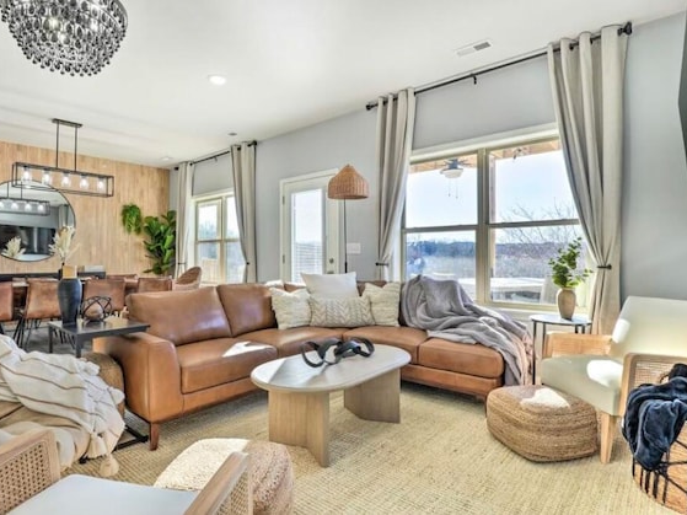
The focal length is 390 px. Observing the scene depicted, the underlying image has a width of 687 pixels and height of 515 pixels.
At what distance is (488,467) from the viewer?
2083 millimetres

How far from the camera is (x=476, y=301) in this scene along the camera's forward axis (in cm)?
393

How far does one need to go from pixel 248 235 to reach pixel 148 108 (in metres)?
2.17

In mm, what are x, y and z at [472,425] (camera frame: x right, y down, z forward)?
(847, 1108, 2591)

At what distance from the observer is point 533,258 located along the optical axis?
3.63 m

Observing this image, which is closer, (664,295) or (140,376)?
(140,376)

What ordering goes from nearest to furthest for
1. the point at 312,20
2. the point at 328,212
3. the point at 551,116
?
the point at 312,20
the point at 551,116
the point at 328,212

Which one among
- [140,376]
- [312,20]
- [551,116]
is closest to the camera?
[140,376]

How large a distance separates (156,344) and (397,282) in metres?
2.45

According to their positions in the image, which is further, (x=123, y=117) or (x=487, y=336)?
(x=123, y=117)

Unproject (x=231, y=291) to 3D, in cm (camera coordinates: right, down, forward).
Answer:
(-100, 31, 347)

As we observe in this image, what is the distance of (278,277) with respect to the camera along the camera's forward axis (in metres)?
5.68

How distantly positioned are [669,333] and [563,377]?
71 centimetres

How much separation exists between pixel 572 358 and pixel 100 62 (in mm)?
3429

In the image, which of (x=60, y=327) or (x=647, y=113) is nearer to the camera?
(x=60, y=327)

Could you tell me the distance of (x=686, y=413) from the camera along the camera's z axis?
3.56 ft

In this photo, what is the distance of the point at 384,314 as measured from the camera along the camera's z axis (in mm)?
3645

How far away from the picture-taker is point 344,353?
2.53 m

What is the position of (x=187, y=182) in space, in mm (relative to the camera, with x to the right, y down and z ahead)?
(-2931, -1405, 7272)

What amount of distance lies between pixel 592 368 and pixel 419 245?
7.68 feet

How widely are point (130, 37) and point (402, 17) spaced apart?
213 cm

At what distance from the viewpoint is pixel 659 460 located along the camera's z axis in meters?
1.11

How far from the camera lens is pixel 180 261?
24.1ft
